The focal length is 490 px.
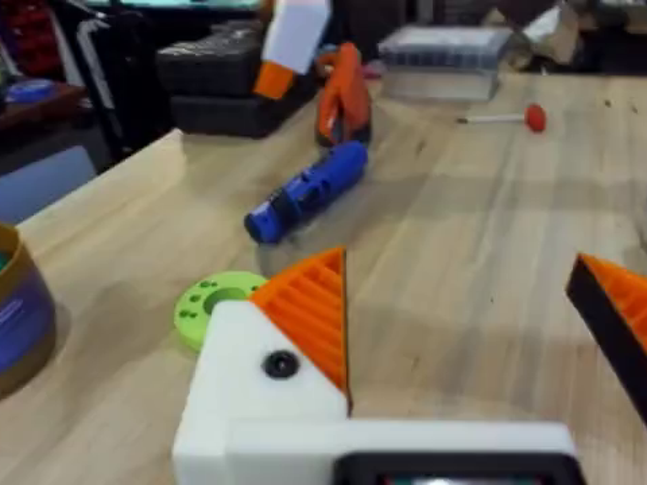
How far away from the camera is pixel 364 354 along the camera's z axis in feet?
1.273

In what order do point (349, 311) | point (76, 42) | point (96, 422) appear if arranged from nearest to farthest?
point (96, 422)
point (349, 311)
point (76, 42)

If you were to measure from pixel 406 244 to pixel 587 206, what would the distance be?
0.207m

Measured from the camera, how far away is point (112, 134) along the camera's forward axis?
2.229 meters

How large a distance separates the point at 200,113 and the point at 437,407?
1.990 ft

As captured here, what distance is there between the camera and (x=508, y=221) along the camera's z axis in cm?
51.6

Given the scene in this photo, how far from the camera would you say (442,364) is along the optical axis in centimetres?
37.2

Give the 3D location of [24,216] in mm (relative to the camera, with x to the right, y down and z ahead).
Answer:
(-856, -75, 1446)

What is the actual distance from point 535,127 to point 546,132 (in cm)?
1.7

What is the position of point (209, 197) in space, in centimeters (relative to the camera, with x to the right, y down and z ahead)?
(-14.4, -5.7, 63.2)

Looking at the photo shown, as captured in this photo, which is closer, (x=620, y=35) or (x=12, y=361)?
(x=12, y=361)

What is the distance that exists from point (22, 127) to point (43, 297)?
58.78 inches

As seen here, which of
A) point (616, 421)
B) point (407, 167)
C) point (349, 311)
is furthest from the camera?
point (407, 167)

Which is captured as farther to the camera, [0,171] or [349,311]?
[0,171]

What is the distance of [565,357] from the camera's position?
1.193 feet

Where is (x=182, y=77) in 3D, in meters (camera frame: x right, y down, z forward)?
(-0.214, -0.252, 0.761)

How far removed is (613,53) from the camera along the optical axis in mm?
1504

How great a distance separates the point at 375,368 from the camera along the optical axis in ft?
1.236

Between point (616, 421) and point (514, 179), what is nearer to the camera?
point (616, 421)

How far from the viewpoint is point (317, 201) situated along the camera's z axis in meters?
0.557

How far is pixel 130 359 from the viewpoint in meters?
0.414

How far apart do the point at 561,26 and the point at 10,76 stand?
1.672 m

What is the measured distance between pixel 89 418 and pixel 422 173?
17.70 inches
